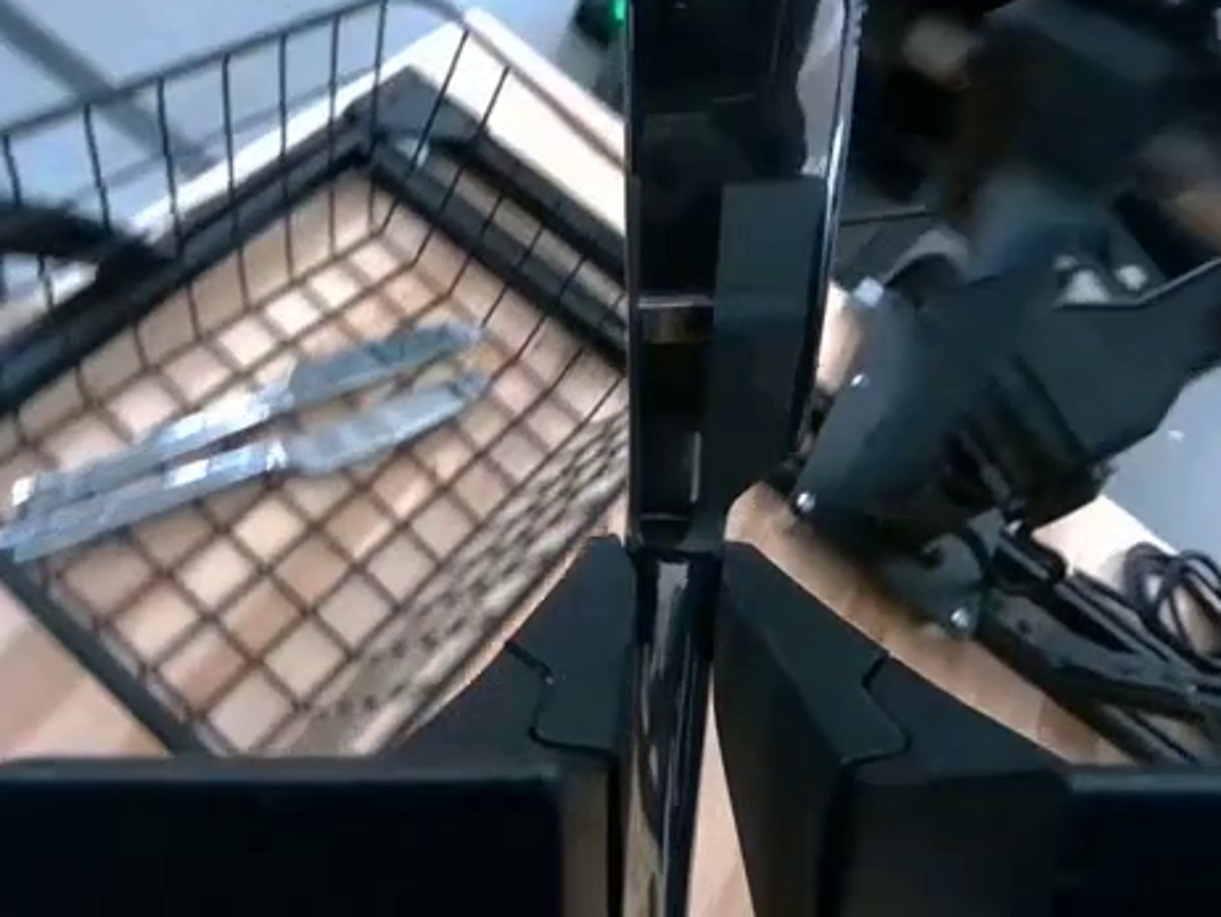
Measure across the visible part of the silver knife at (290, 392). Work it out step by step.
Real size ~ 21.6 cm
Edges: (15, 501), (463, 325)
Size in pixels = sqrt((463 - 15)**2 + (501 - 325)**2) = 481 px
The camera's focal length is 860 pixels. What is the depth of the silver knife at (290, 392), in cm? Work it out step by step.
Distance = focal length * real size / size in pixels = 860 * 21.6 / 481 = 38.6 cm
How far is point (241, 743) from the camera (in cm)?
32.3
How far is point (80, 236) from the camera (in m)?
0.352
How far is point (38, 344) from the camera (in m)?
0.347
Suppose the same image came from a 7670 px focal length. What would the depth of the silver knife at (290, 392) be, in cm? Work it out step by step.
Distance = focal length * real size / size in pixels = 7670 * 21.6 / 481 = 344.4 cm
